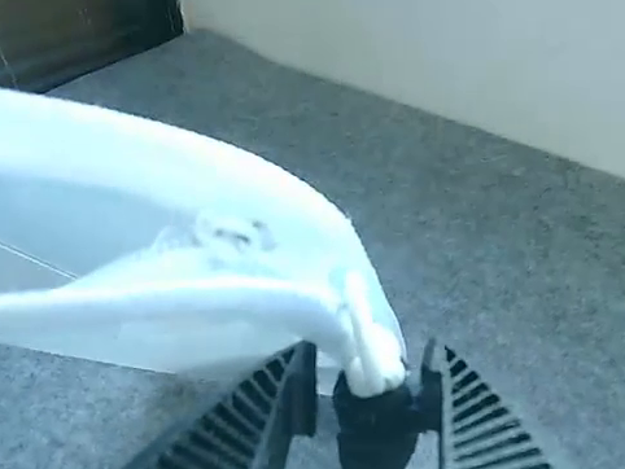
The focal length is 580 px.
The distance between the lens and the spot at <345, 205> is 40.7 centimetres.
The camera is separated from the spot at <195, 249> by 12.4 centimetres.
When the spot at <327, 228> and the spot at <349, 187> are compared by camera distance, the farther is the spot at <349, 187>.
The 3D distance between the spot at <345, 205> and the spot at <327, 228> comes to 28.7 centimetres.
